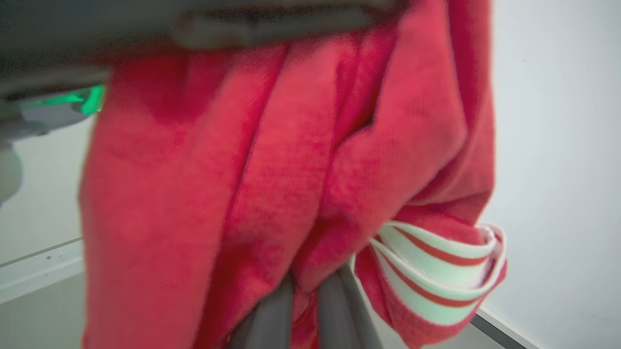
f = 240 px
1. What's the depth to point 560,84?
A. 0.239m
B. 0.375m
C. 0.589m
B.
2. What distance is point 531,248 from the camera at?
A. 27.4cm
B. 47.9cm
B.
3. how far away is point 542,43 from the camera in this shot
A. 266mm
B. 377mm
B.
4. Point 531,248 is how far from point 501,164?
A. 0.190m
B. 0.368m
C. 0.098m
A.
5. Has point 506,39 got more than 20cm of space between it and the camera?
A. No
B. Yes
B.
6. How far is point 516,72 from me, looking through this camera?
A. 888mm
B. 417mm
B.
